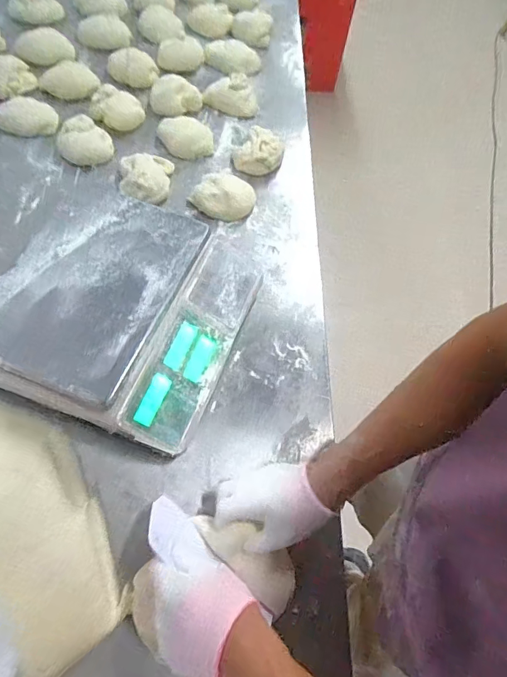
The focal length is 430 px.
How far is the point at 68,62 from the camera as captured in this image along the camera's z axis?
98.4 cm

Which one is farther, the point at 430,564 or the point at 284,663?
the point at 284,663

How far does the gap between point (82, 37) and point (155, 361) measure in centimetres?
94.8

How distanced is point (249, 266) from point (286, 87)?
0.590 meters

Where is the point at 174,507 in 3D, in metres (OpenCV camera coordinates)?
(-0.102, 0.219, 0.551)

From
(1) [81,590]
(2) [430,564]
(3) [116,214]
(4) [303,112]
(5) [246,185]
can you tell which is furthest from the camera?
(4) [303,112]

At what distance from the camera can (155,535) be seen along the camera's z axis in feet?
1.533

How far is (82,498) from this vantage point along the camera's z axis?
57.0cm

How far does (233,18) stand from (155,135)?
1.520 feet

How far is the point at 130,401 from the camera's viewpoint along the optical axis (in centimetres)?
53.9

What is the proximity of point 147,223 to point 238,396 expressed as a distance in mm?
292

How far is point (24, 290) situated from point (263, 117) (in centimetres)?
67.6

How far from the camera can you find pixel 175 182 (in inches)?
33.32

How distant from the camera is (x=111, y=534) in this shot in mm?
563

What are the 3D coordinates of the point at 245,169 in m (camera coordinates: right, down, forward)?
(-0.016, -0.335, 0.846)

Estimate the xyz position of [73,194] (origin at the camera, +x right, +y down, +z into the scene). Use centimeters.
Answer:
(-28.8, -23.0, 68.2)

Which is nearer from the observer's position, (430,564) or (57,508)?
(430,564)

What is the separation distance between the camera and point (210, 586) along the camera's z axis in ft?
1.401

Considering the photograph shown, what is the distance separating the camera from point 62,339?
1.815ft

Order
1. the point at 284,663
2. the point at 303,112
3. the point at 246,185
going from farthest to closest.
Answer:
the point at 303,112
the point at 246,185
the point at 284,663

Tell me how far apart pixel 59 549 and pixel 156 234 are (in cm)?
43.6

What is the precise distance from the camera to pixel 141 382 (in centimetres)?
55.4
